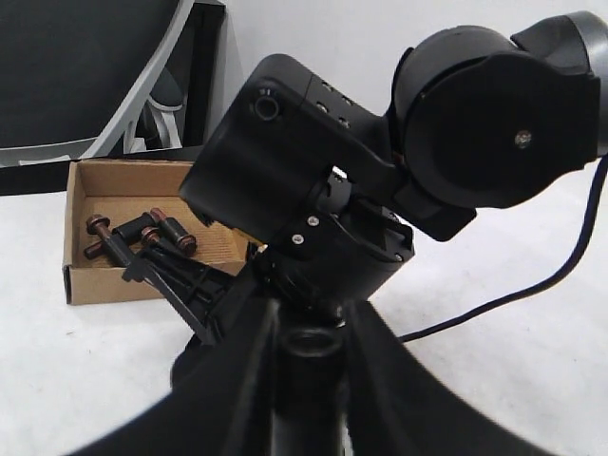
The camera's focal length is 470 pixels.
[request] Pixel (86, 283): how much farther than the sleeve at (311, 347)?
[reply] 25 centimeters
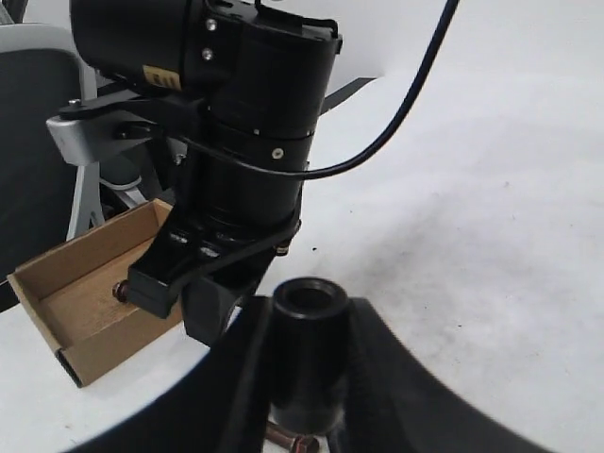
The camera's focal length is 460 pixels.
[request] The cardboard box at (84, 292): how much farther than pixel (191, 380)?
[reply] 38 centimeters
